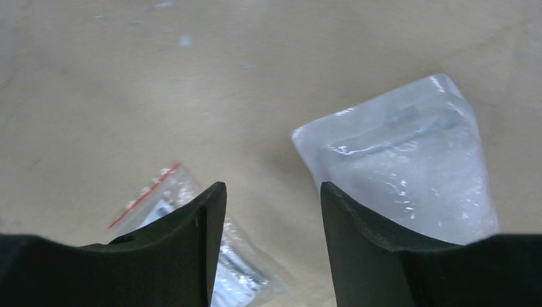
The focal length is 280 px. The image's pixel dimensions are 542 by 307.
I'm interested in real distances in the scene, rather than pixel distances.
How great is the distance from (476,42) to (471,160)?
0.210 feet

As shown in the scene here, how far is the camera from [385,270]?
0.203 ft

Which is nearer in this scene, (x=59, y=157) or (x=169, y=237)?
(x=169, y=237)

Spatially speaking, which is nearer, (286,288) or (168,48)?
(168,48)

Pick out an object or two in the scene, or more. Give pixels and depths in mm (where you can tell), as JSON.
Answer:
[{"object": "clear pouch", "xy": [402, 173]}, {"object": "small zip bag", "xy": [166, 195], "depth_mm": 198}]

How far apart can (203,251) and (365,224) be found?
0.057 metres

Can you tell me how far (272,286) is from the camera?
0.215 meters

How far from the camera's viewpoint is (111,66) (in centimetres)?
17.0

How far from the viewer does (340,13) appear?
0.142m

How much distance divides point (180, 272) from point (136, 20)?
0.147 m

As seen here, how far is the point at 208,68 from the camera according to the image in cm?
16.2

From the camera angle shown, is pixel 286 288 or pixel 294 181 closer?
pixel 294 181

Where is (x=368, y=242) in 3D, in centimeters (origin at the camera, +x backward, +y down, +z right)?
(-7.3, 2.2, 2.4)

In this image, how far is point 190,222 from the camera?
0.089 metres

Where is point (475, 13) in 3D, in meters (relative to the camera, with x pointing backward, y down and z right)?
(-0.134, -0.070, 0.097)

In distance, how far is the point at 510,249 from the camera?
3.4cm

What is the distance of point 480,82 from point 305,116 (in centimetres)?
9.3

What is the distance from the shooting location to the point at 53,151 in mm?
200
